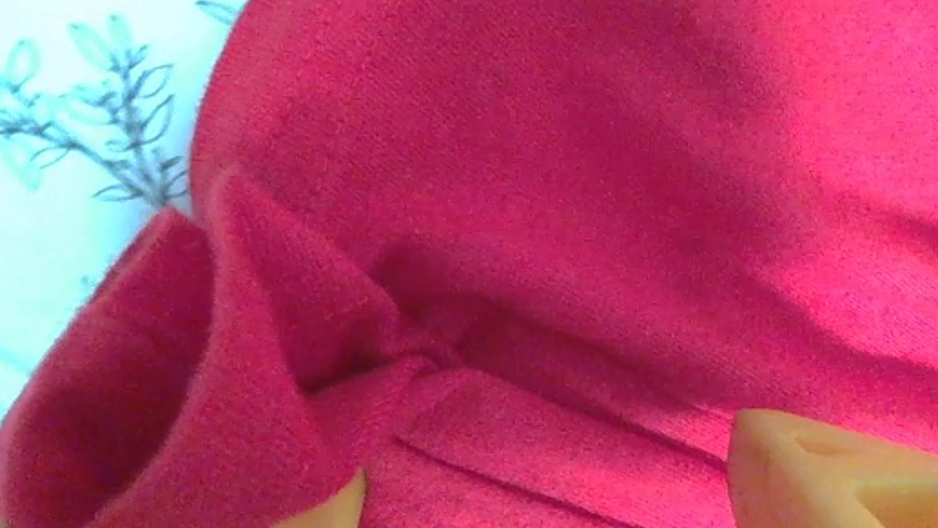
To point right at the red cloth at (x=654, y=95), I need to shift 1.7 cm right and 3.8 cm up.
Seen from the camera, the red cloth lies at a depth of 10.6 cm.
